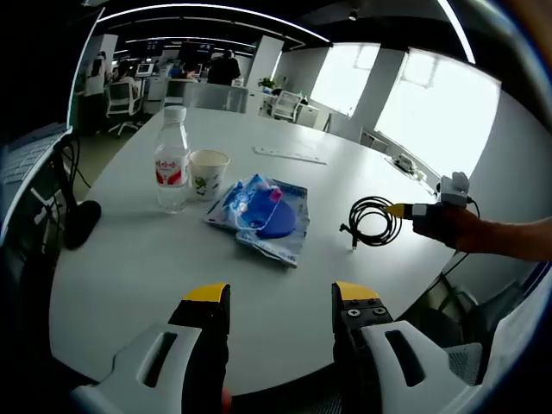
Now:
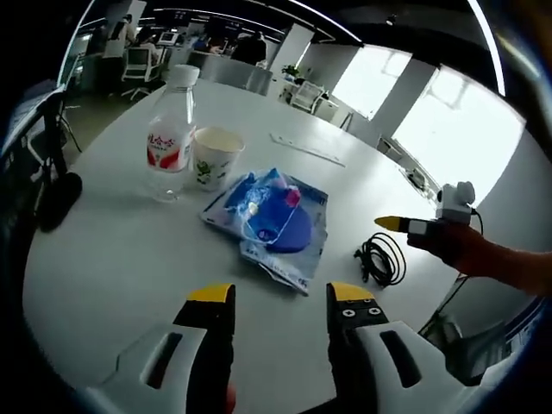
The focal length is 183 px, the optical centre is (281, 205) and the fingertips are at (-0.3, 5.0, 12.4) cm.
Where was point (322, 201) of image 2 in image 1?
[302, 194]
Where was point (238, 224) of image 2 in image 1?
[232, 218]
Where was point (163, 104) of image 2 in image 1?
[163, 138]
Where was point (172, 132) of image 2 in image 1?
[174, 156]
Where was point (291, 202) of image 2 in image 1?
[274, 198]
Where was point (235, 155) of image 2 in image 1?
[223, 168]
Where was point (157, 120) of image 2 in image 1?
[160, 149]
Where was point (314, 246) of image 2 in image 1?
[299, 230]
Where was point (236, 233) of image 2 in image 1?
[232, 225]
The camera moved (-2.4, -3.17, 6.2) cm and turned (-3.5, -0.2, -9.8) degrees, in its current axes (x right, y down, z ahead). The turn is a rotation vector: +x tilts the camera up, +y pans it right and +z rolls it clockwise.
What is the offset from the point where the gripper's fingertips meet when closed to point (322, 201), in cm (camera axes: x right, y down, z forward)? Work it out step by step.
In image 1: (302, 194)
Lens distortion: small
With the camera's turn undone = (302, 194) rotated by (3.5, 0.2, 9.8) degrees = (305, 187)
Shift in x = 305 - 322 = -17 px
Pixels from centre = 305 - 281 = 24 px
Depth = (focal length * move right - pixels from centre * move ahead) / shift = (183 * (-2.4) - 24 * 6.2) / (-17) = (-439.2 - 148.8) / (-17) = -588 / (-17) = 34.6 cm
Right of the camera ≈ 7.9 cm
Down from the camera ≈ -0.8 cm
From the fingertips = (right, down, depth) - fingertips = (7.9, -0.8, 34.6) - (-0.3, 5.0, 12.4) = (8.2, -5.8, 22.2) cm
Would the fingertips close on that exact spot? no
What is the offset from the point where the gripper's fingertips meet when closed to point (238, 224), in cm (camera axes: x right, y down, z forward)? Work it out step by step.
In image 1: (232, 218)
Lens distortion: small
With the camera's turn undone = (232, 218) rotated by (3.5, 0.2, 9.8) degrees = (232, 198)
Shift in y = 198 - 224 = -26 px
Pixels from centre = 198 - 205 = -7 px
Depth = (focal length * move down - pixels from centre * move ahead) / shift = (183 * (-3.17) - (-7) * 6.2) / (-26) = (-580.11 - (-43.4)) / (-26) = -536.71 / (-26) = 20.6 cm
Right of the camera = (x - centre x) * depth / focal length = (238 - 281) * 20.6 / 183 = -4.8 cm
Down from the camera = (y - centre y) * depth / focal length = (224 - 205) * 20.6 / 183 = 2.1 cm
From the fingertips = (right, down, depth) - fingertips = (-4.8, 2.1, 20.6) - (-0.3, 5.0, 12.4) = (-4.5, -2.9, 8.2) cm
Would the fingertips close on that exact spot? no
